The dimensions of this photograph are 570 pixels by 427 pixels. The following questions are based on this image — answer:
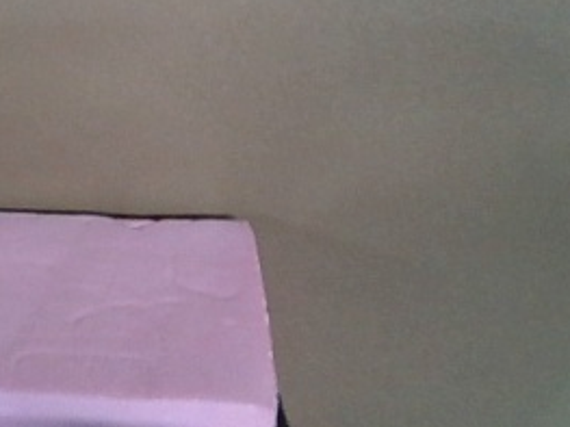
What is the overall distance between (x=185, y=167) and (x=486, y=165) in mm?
63

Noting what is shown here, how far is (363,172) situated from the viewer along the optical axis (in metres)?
0.181

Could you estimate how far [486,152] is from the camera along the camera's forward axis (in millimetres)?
183

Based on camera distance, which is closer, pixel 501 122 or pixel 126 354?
pixel 126 354

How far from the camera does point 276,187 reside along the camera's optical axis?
17.9cm

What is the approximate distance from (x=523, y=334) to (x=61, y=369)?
0.120 metres

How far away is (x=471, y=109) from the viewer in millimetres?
177

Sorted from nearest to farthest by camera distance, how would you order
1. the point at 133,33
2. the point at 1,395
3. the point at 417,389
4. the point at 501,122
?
1. the point at 1,395
2. the point at 133,33
3. the point at 501,122
4. the point at 417,389

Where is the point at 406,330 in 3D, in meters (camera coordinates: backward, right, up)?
(-0.202, 0.027, -0.026)

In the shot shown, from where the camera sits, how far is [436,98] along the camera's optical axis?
175 mm

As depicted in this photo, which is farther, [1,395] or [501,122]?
[501,122]

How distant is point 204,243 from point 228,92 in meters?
0.031

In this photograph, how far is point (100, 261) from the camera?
0.153 metres

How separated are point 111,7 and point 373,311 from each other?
91 millimetres

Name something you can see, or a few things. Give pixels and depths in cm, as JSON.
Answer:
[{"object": "pink block", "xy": [92, 358], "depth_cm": 12.8}]

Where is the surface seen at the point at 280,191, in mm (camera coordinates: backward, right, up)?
(-180, -1, 5)

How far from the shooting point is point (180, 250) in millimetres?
160

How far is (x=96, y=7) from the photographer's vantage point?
0.154 meters
